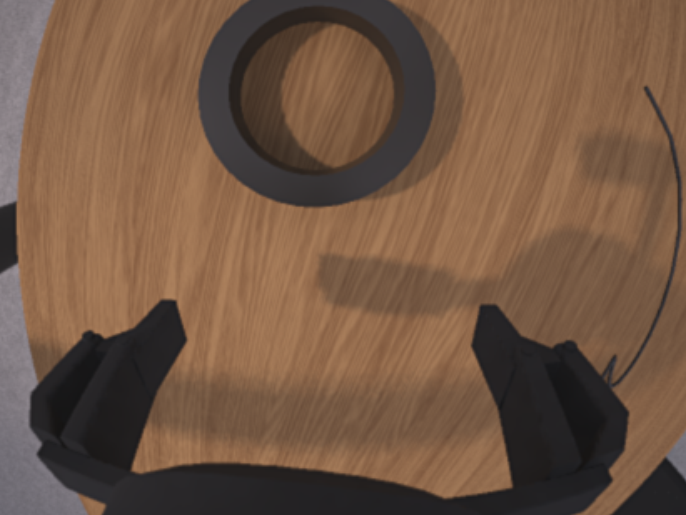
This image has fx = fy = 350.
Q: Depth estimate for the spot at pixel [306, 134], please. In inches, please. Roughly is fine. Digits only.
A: 7
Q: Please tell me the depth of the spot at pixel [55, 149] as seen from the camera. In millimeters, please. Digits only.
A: 155
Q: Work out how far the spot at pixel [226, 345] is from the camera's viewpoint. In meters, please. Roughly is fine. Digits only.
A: 0.20
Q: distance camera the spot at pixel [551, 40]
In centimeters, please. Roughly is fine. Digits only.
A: 15
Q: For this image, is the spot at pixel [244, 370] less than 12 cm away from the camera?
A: No
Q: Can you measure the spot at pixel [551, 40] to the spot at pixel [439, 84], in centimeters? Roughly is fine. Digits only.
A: 8
